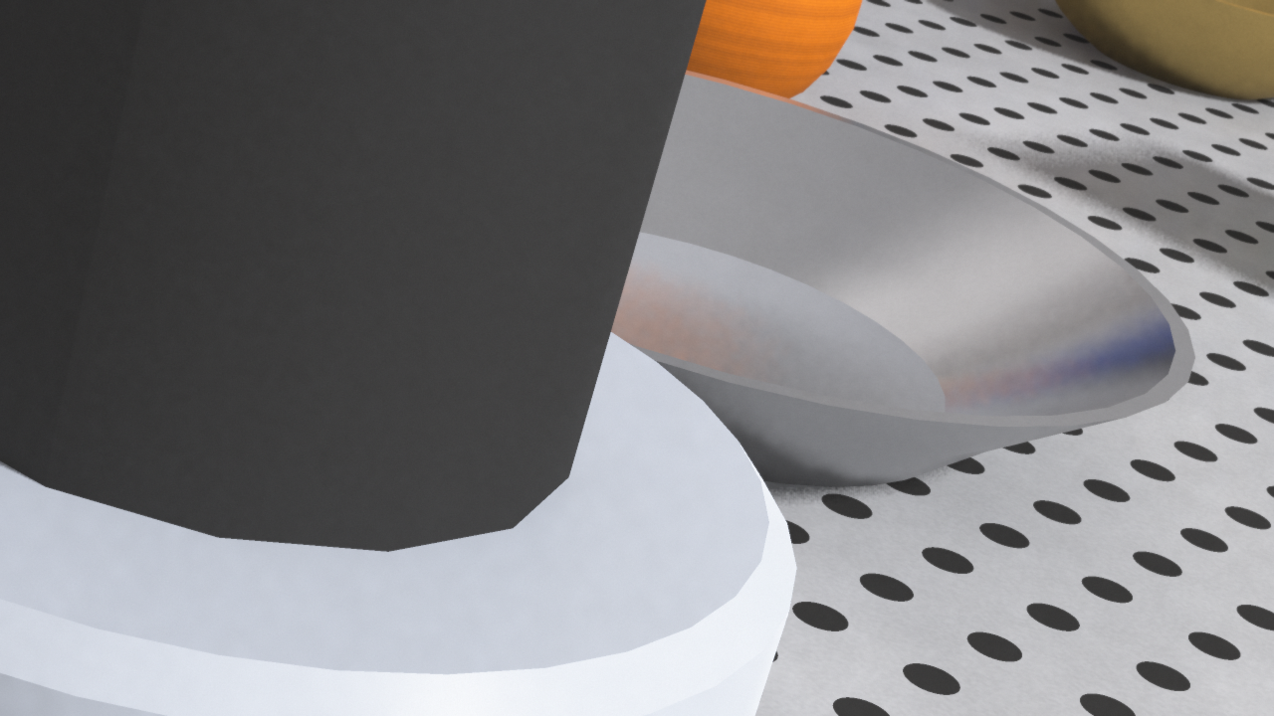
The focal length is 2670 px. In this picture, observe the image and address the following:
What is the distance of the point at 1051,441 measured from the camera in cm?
41.2

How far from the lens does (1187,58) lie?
0.659 metres

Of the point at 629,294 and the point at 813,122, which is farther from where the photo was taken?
the point at 813,122

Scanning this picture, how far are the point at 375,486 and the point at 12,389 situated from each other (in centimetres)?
3.2

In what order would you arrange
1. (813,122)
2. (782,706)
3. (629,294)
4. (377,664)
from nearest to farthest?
(377,664) → (782,706) → (629,294) → (813,122)

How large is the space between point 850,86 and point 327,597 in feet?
1.232

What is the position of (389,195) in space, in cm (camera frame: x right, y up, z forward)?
(-2.1, 1.4, 22.2)

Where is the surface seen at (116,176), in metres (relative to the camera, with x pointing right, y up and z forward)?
(-0.043, 0.015, 0.220)

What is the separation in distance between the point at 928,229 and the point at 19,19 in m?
0.243

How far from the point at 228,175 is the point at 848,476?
0.163 meters

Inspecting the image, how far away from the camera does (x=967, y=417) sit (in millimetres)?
340

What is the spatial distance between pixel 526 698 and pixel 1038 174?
35.5 centimetres

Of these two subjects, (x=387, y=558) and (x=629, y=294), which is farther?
(x=629, y=294)

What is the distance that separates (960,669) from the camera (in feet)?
1.077

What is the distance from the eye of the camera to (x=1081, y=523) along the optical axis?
38.4 centimetres

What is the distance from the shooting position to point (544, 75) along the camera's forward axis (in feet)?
0.733

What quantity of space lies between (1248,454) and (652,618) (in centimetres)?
21.6

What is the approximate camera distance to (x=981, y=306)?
1.401 feet

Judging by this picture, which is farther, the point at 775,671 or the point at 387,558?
the point at 775,671

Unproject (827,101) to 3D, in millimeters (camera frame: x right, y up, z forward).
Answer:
(40, 54, 567)

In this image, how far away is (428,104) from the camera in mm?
219

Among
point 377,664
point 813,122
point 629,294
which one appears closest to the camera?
point 377,664

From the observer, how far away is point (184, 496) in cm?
22.9
